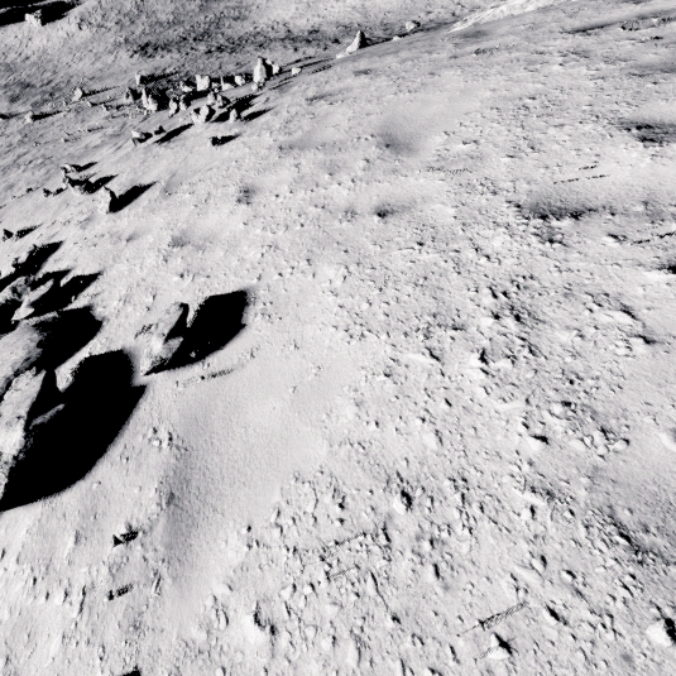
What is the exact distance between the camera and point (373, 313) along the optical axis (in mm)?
2945

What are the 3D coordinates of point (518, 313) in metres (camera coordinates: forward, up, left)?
(2.48, 0.15, -1.08)

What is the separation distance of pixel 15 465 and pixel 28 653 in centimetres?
122

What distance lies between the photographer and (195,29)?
64848 mm

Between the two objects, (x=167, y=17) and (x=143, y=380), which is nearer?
(x=143, y=380)

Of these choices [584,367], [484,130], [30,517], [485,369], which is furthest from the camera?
[484,130]

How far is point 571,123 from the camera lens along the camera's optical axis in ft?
11.5

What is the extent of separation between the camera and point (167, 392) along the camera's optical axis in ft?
10.6

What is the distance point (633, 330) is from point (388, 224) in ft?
6.69

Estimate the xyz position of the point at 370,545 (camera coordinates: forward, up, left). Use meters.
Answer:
(1.98, -0.97, -0.15)

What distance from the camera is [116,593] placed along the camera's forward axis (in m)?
2.30

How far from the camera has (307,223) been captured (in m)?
4.14

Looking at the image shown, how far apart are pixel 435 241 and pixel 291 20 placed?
232 ft

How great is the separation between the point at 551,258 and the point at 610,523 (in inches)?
62.6

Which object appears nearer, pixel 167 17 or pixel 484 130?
pixel 484 130

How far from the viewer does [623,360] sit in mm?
2078

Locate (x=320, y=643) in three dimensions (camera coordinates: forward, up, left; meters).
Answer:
(1.81, -1.30, 0.08)

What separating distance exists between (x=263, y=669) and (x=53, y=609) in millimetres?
1478

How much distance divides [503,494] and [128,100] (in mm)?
46464

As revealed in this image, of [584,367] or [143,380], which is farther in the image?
[143,380]

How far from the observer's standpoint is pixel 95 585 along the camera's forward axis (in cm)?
239

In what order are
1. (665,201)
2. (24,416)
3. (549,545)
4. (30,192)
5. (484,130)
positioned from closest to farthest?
(549,545)
(665,201)
(24,416)
(484,130)
(30,192)

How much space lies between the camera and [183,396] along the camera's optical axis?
314cm
